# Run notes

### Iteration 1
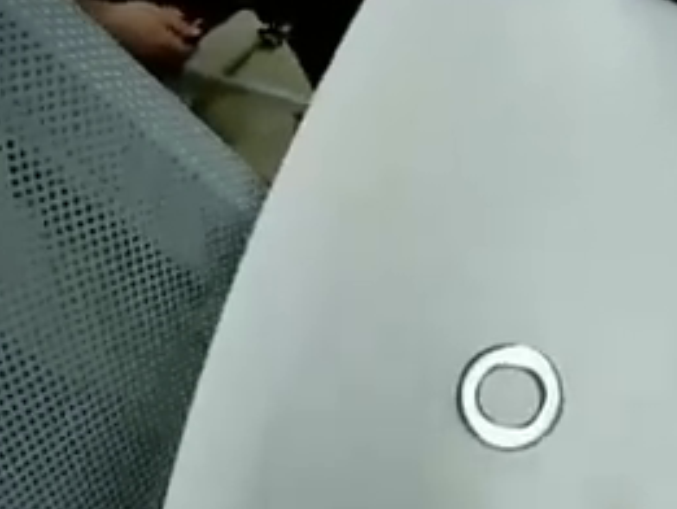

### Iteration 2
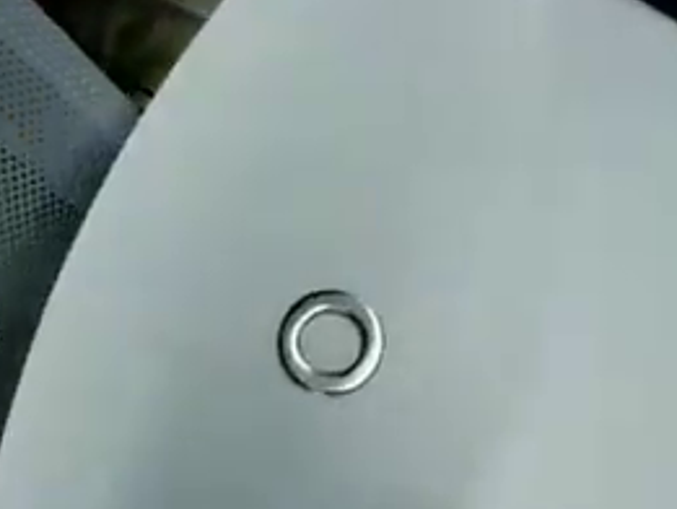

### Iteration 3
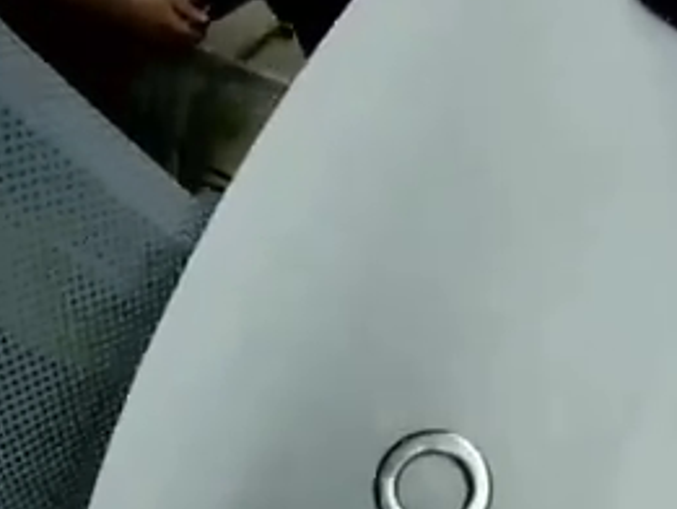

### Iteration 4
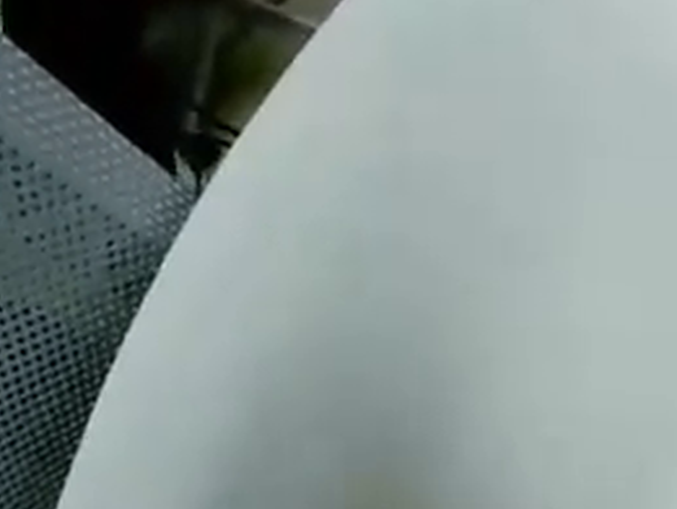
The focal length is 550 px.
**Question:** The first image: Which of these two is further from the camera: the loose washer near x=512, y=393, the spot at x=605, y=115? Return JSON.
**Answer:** {"result": "spot at x=605, y=115"}

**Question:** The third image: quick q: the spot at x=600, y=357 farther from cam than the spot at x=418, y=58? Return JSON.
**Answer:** {"result": false}

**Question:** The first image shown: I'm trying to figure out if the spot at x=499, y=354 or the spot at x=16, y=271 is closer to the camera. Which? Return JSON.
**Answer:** {"result": "spot at x=16, y=271"}

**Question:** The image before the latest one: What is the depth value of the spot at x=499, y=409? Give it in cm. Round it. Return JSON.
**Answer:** {"result_cm": 17}

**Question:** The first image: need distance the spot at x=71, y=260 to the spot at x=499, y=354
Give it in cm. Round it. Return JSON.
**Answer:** {"result_cm": 15}

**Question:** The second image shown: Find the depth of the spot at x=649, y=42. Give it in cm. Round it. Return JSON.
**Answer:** {"result_cm": 25}

